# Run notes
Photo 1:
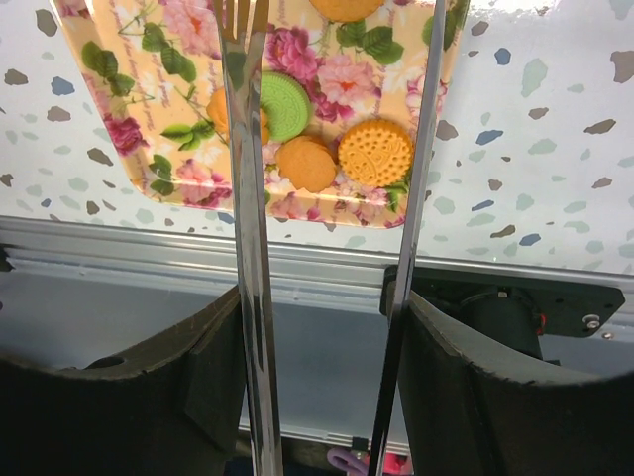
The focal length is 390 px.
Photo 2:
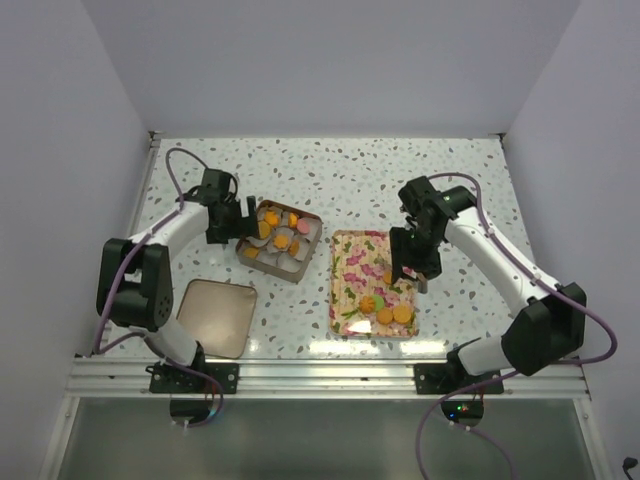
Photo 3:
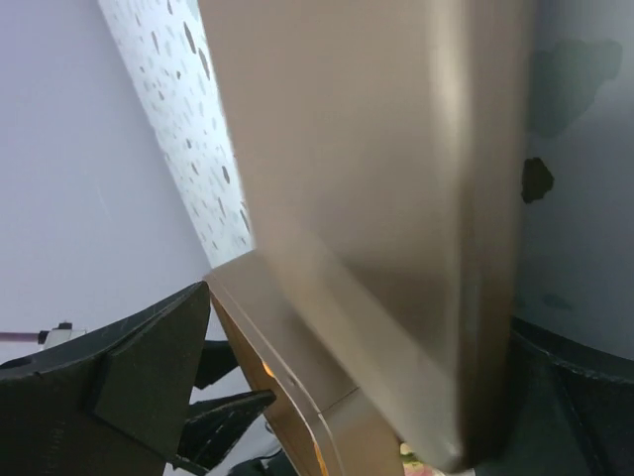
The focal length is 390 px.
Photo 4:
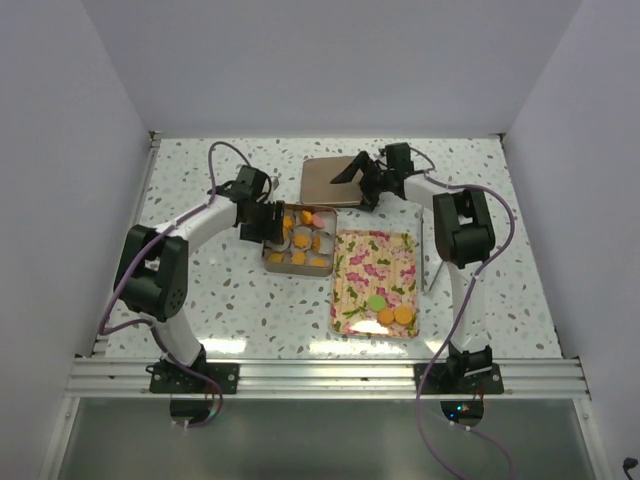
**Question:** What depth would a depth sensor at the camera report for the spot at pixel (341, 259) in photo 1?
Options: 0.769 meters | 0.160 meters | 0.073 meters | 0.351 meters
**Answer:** 0.351 meters

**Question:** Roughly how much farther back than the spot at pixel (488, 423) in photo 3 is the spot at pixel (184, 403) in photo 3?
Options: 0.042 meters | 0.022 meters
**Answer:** 0.022 meters

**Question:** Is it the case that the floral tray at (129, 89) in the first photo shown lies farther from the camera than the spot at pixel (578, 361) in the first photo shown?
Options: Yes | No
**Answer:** No

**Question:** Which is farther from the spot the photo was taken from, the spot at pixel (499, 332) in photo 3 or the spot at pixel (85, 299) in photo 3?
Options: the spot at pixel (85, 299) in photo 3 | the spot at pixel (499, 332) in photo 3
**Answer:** the spot at pixel (85, 299) in photo 3

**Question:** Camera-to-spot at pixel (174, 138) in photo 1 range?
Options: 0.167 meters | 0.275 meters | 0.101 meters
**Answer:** 0.275 meters

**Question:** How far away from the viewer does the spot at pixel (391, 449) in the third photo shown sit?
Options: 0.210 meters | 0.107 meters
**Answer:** 0.210 meters

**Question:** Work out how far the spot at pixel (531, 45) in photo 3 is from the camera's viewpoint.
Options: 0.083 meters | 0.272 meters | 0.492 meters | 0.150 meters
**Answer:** 0.083 meters

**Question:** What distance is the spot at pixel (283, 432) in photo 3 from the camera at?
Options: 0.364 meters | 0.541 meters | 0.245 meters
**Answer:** 0.364 meters

